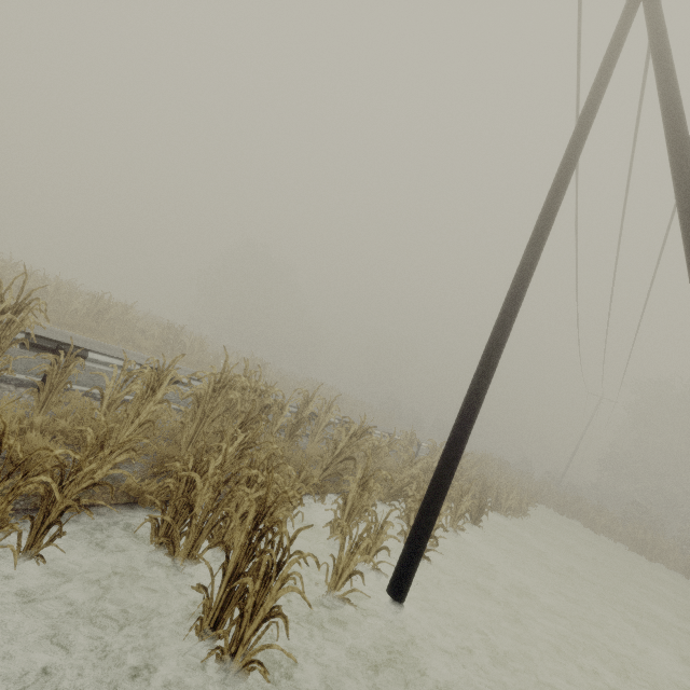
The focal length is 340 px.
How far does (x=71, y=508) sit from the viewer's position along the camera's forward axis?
12.0 ft

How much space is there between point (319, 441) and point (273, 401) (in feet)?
11.8

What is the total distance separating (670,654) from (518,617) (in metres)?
5.42

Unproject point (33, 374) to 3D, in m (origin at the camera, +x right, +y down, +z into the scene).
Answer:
(-5.88, 0.56, 6.53)

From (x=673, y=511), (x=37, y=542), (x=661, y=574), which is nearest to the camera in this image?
(x=37, y=542)

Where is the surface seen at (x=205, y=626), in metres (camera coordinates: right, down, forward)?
(-1.26, 2.54, 3.10)

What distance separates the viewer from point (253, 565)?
3123 millimetres

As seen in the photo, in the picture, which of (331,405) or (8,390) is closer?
(8,390)

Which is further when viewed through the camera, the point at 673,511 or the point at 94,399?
the point at 673,511

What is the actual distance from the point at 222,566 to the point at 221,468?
122 centimetres

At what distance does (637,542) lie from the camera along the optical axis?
70.1ft

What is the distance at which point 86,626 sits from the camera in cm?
304

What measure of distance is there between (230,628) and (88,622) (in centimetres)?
129

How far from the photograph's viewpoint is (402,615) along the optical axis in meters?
5.40

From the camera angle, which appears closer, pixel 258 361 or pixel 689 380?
pixel 258 361

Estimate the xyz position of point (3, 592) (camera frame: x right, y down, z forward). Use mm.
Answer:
(-2981, 2161, 3014)

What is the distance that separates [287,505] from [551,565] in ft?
41.2

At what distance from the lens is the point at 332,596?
4.48 m

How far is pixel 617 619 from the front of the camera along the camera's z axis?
32.3 feet

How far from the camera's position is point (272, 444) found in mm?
4891

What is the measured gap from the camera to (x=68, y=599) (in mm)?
3211

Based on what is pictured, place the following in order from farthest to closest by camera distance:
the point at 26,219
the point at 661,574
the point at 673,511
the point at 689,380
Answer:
the point at 26,219 > the point at 689,380 > the point at 673,511 > the point at 661,574

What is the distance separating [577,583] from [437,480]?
11131mm
